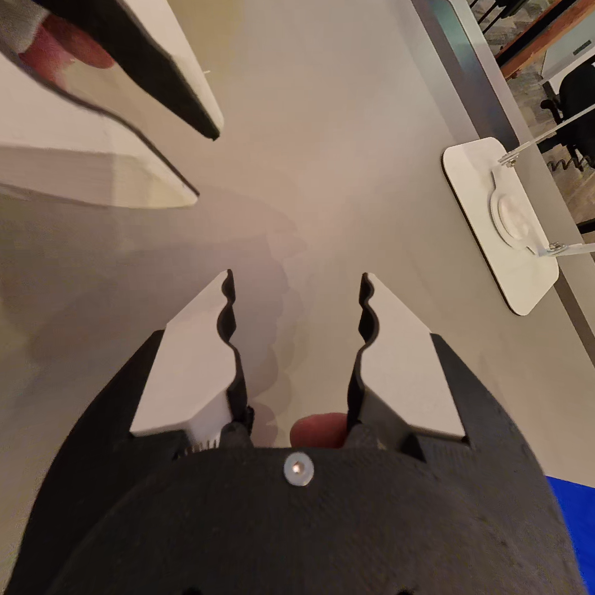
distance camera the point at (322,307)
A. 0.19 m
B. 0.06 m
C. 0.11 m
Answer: A.
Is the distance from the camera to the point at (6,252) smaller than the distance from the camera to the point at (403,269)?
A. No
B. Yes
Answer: B.
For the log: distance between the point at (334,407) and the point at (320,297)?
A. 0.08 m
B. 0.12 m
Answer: A.
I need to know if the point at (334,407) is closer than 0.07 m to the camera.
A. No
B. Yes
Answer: A.
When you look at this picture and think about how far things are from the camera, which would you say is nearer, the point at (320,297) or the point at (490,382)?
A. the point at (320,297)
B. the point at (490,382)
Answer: A.
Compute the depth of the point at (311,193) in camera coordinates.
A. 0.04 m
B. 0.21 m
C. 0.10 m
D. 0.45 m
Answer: B.
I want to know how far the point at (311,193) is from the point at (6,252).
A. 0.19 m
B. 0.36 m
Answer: A.
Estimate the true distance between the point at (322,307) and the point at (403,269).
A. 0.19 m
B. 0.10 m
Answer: B.
